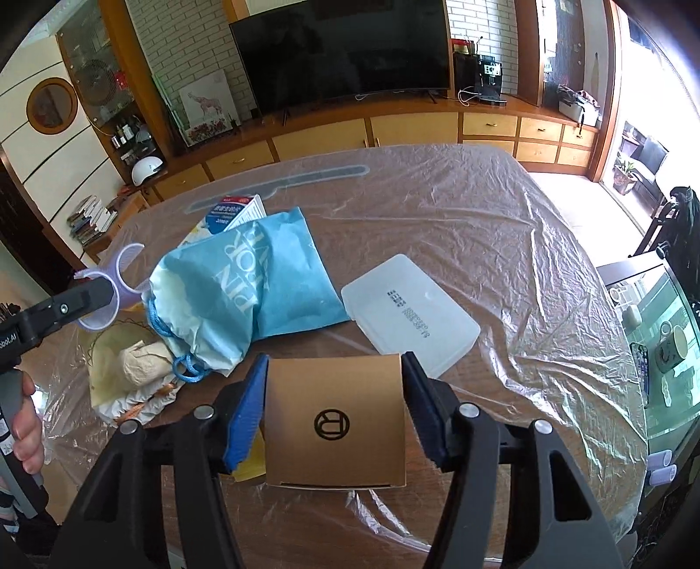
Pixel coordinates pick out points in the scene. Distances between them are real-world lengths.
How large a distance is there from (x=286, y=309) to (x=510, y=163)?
13.20 inches

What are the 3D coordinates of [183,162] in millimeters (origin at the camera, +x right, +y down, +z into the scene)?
(-1047, -901, 1443)

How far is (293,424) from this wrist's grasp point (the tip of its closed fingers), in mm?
42

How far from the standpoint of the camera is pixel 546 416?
0.118 metres

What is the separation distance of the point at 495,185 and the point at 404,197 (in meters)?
0.114

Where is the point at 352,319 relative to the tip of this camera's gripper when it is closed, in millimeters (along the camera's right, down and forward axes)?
(9, -21, 46)

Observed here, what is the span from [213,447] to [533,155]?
219.4cm

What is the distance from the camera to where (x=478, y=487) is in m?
0.044

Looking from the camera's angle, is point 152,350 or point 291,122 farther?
point 291,122

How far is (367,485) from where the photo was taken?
0.083m

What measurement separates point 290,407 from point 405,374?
48 mm

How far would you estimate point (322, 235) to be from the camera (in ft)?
0.808

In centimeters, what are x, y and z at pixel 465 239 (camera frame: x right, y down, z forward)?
(11.1, -4.8, 21.1)

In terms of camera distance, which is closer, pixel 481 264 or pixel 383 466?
pixel 383 466

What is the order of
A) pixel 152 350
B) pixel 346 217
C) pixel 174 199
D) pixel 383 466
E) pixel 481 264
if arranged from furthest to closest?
pixel 174 199, pixel 346 217, pixel 481 264, pixel 152 350, pixel 383 466

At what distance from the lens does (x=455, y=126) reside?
127.5 centimetres

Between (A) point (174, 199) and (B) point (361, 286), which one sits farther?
(A) point (174, 199)

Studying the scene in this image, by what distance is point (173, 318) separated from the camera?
0.520ft

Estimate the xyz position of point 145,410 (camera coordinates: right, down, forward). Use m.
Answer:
(-0.143, 0.085, 0.148)

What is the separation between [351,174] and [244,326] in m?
0.226

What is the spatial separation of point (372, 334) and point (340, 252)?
0.096m

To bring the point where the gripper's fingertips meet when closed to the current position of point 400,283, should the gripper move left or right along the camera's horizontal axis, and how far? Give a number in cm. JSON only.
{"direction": "right", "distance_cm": 3.9}

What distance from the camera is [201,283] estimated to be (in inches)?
6.25

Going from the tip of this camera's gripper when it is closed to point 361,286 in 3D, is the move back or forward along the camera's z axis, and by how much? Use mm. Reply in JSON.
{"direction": "forward", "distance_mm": 43}

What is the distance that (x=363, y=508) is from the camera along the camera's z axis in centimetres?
11.6

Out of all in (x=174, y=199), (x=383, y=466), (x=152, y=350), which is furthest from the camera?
(x=174, y=199)

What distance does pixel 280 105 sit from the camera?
1340 mm
